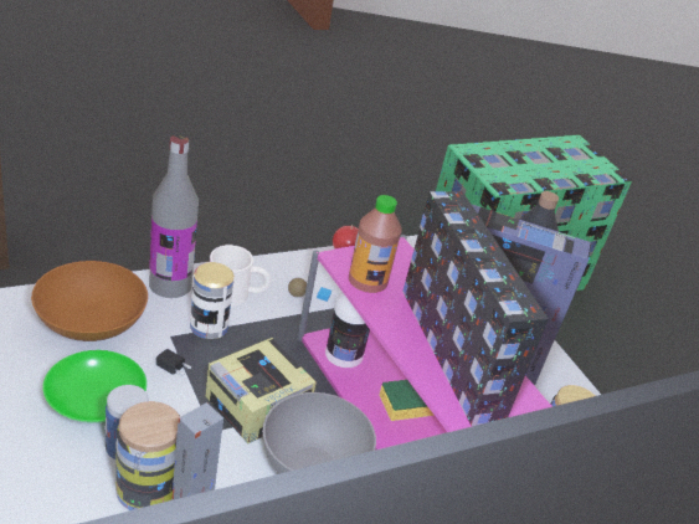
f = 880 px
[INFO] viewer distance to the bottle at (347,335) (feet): 4.8
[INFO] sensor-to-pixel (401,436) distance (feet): 4.6
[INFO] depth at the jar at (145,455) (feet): 3.7
